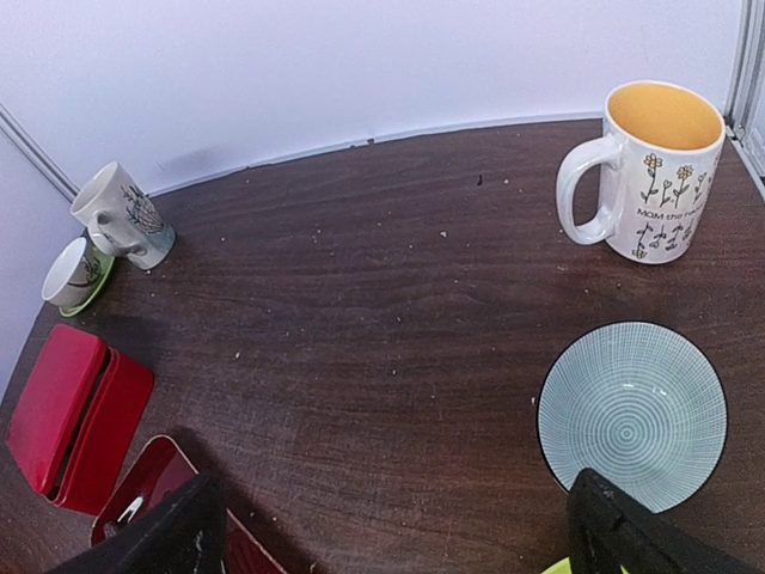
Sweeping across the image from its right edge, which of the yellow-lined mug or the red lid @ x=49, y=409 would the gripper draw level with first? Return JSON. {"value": "the yellow-lined mug"}
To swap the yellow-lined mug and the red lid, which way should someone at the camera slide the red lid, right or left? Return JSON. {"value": "right"}
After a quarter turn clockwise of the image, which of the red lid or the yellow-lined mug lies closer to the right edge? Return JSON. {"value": "the yellow-lined mug"}
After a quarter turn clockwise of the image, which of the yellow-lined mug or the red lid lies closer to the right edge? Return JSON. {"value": "the yellow-lined mug"}
